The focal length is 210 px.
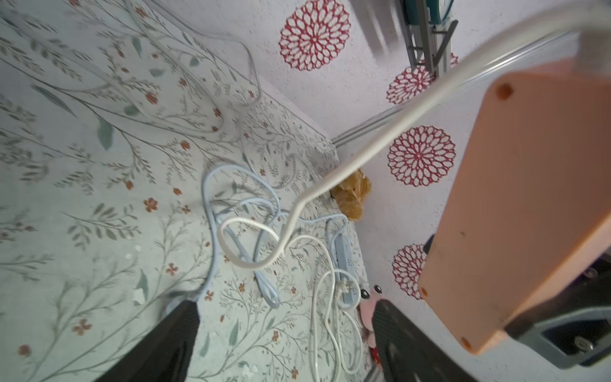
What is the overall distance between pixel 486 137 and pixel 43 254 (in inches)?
12.66

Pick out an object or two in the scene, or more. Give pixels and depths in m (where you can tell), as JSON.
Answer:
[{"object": "white cord", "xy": [368, 153]}, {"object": "pale blue power strip", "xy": [344, 265], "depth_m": 0.583}]

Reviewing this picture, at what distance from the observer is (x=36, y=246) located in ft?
0.593

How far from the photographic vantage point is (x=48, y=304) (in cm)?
17.6

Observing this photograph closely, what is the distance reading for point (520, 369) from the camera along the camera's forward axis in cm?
56.9

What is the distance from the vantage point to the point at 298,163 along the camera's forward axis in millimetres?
563

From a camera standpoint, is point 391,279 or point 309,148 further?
point 391,279

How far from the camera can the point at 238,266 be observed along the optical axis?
328 mm

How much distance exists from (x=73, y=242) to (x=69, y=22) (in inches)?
9.53

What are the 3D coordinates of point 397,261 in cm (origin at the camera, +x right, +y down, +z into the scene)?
(38.4, 24.1, 76.4)

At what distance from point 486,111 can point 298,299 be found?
15.61 inches

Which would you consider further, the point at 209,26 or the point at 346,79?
the point at 346,79

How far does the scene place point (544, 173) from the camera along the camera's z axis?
0.082 meters

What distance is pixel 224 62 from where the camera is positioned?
45.2 centimetres

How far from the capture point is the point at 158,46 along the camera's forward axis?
1.084ft

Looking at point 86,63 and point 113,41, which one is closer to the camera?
point 86,63

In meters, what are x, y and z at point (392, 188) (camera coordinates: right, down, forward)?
(0.386, -0.003, 0.809)

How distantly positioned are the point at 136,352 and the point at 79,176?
0.768ft
